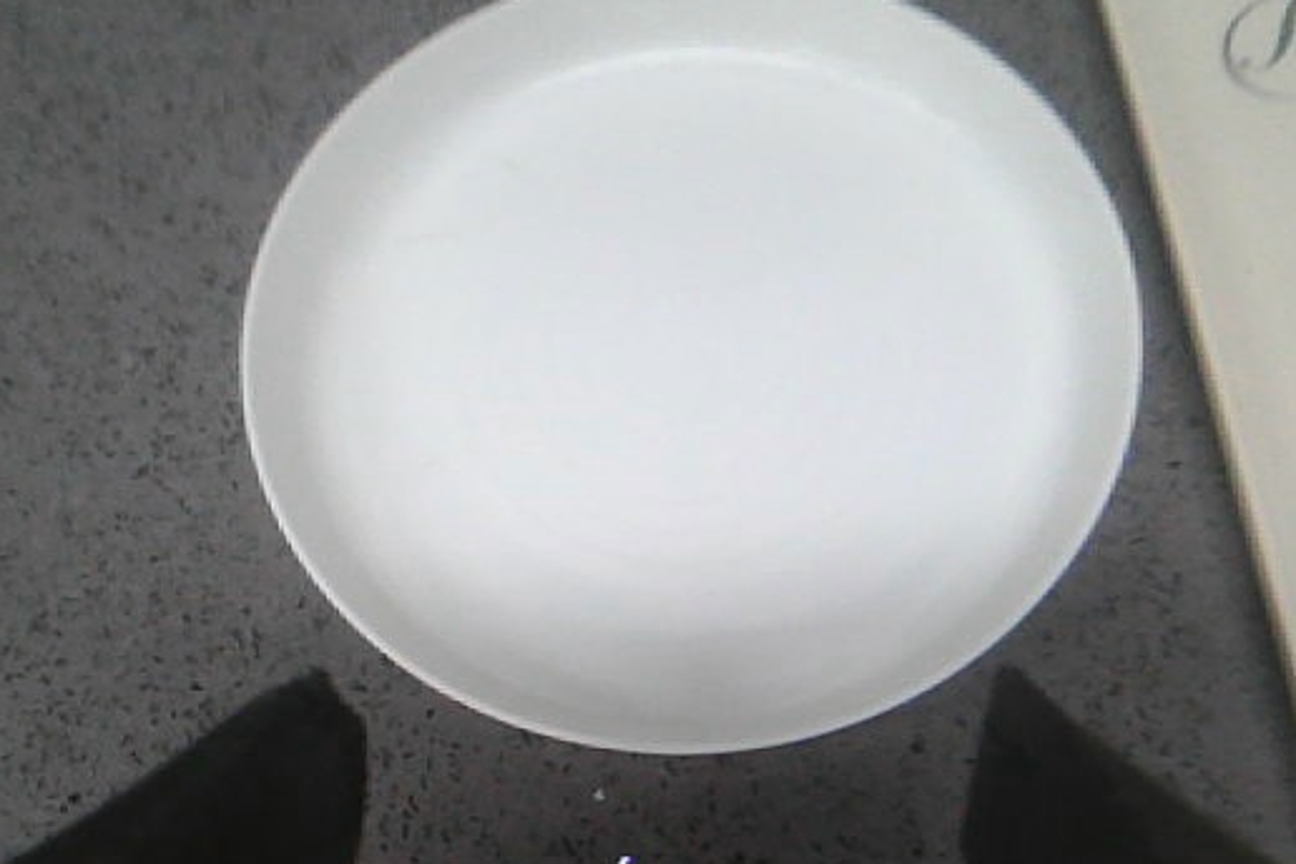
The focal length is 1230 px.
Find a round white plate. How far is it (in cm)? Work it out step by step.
Pixel: (691, 357)
Edges: (242, 357), (1141, 357)
Apparent span = 1141 − 242 = 899 px
True span ≈ 18.3 cm
Depth = focal length × true span ÷ apparent span = 1230 × 18.3 ÷ 899 = 25.0 cm
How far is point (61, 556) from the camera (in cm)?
26.5
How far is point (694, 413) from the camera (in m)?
0.266
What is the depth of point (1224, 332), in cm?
26.2
